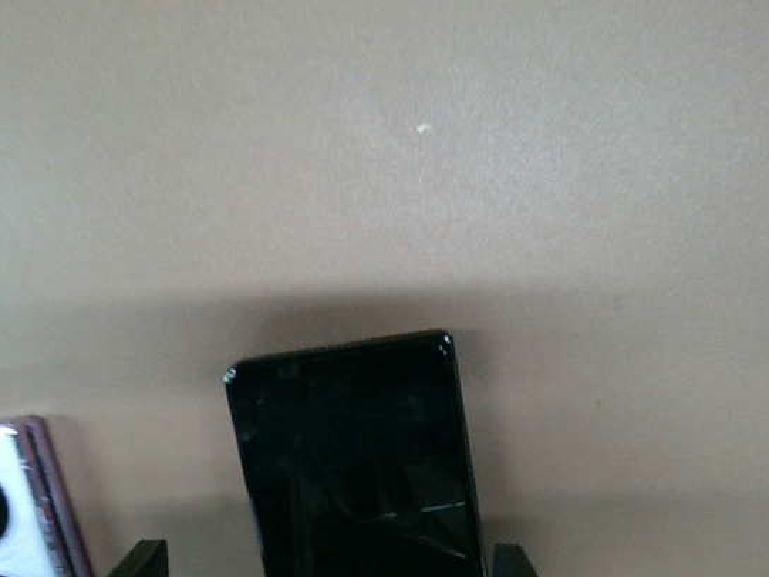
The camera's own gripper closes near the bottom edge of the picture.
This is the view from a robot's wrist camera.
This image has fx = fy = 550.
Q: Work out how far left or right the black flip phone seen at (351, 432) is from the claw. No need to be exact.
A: 6 mm right
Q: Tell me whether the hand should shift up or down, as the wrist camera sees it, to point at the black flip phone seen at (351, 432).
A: Up
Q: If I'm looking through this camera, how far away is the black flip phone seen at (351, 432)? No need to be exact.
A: 164 mm
